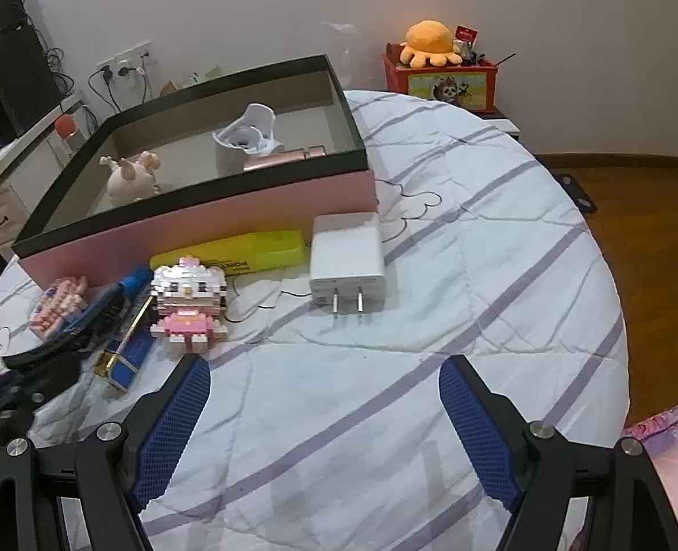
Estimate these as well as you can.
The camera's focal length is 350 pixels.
Input: How far into the scene is the surface at (157, 435), counting from the camera?
Output: Approx. 73 mm
Input: At what distance from the camera does the surface at (194, 199) appear?
Output: Approx. 191 mm
Input: The surface at (149, 2) is how far from the camera?
Output: Approx. 783 mm
